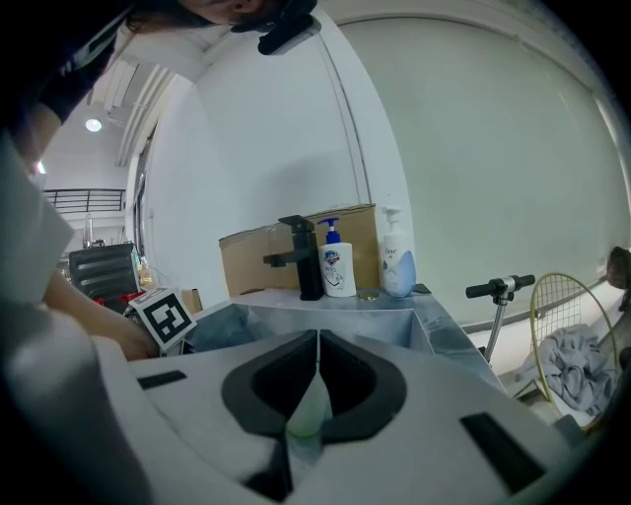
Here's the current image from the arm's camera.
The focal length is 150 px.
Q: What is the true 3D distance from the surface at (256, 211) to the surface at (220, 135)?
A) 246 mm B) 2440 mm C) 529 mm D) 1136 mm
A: C)
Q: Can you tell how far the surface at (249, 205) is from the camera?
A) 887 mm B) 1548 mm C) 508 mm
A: C)
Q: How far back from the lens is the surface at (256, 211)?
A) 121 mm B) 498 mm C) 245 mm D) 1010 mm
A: B)
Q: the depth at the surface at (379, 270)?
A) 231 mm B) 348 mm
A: B)
